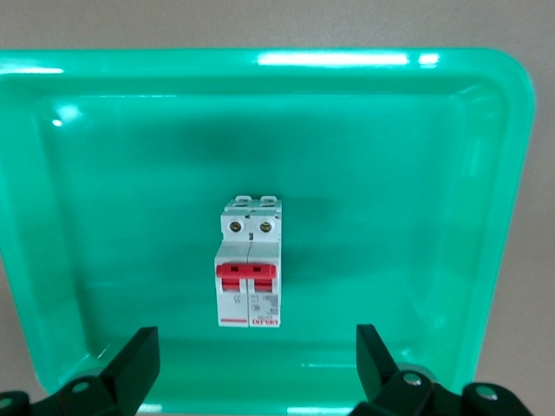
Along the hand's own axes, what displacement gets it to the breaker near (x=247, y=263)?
left 0.6 cm / up 2.8 cm / forward 2.2 cm

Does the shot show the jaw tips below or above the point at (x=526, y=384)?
above

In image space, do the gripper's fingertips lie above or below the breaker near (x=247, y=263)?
below

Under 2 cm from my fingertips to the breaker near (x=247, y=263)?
nope

